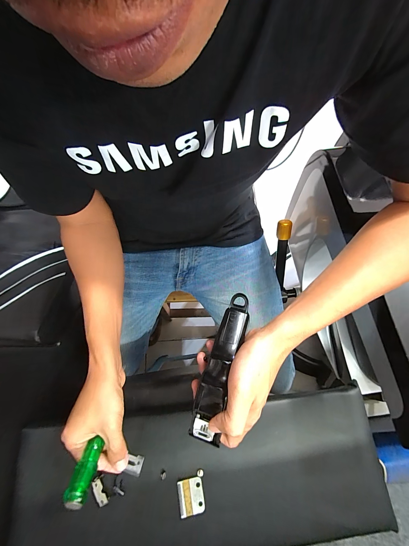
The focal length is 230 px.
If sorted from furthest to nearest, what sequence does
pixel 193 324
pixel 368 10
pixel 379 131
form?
pixel 193 324 → pixel 379 131 → pixel 368 10

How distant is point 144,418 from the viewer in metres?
0.398

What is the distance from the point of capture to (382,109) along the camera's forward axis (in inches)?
8.54

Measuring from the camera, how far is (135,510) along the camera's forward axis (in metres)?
0.353

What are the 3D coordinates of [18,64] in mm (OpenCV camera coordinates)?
(-149, -166, 184)

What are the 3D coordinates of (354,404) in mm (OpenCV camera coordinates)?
(270, 237, 416)

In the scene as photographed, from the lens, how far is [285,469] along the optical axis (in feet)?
1.249

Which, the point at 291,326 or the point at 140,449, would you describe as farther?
the point at 140,449

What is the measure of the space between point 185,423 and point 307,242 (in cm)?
54.0

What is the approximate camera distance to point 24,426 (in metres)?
0.403

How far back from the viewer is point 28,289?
53.3 cm

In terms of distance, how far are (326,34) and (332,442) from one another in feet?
1.763

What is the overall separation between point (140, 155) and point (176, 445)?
44.0cm

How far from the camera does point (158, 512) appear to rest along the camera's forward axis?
0.354 meters

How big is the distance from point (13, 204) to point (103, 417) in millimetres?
724

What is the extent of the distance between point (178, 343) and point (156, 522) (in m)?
0.722

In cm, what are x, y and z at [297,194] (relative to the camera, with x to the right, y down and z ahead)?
(21.7, -18.4, 53.8)

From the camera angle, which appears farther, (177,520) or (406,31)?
(177,520)

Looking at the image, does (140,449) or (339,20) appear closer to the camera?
(339,20)

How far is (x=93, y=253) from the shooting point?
381 millimetres

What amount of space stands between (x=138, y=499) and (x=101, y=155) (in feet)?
1.615

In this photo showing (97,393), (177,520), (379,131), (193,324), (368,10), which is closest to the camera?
(368,10)

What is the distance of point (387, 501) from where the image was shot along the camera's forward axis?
37.6cm
